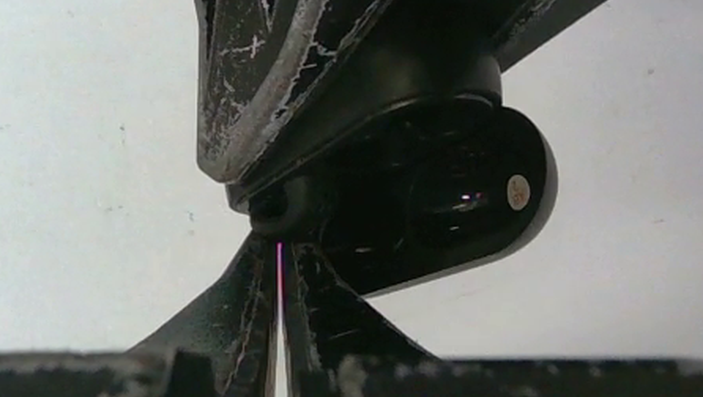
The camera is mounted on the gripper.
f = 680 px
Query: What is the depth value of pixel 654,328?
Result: I'd say 20 in.
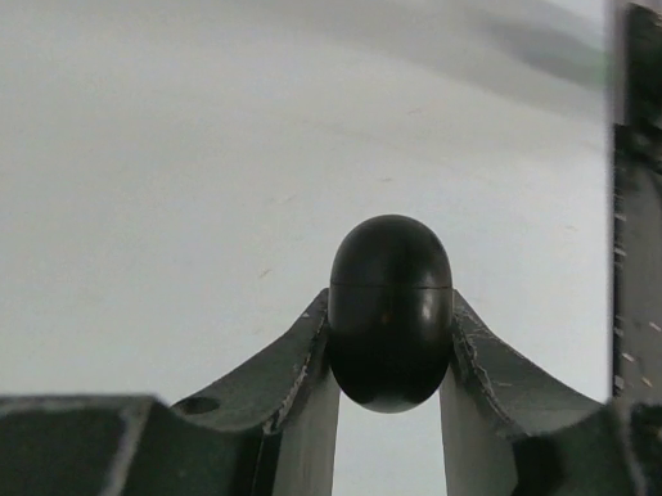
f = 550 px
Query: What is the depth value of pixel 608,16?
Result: I'd say 21 in.
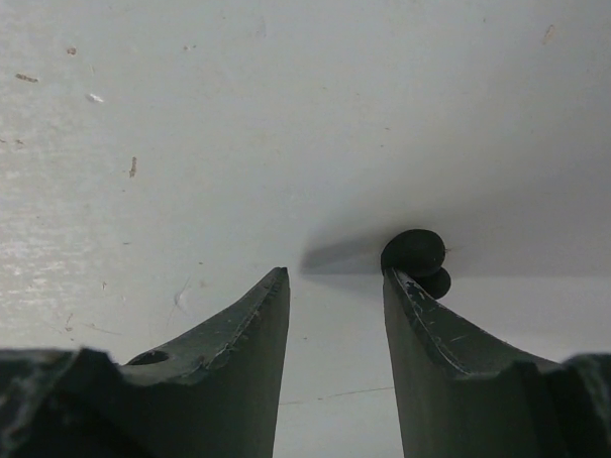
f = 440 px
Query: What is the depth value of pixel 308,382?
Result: I'd say 7 in.
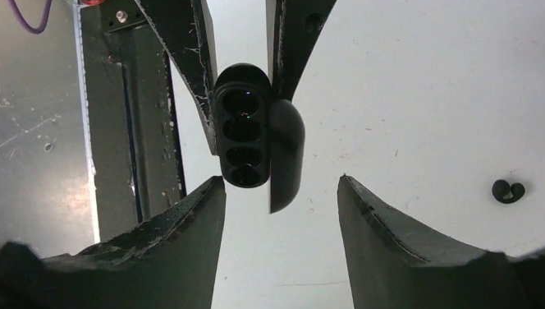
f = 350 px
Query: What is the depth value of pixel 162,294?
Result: I'd say 3 in.
